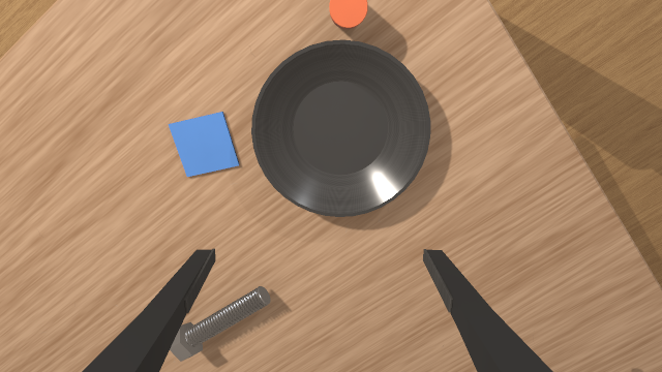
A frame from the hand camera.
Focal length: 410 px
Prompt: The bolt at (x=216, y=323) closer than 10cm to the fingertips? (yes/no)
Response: no

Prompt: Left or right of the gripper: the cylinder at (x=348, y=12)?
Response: right

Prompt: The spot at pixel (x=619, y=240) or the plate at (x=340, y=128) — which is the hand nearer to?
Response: the plate at (x=340, y=128)

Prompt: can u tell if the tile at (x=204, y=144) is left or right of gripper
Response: left

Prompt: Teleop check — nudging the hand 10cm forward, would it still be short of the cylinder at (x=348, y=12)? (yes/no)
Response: yes

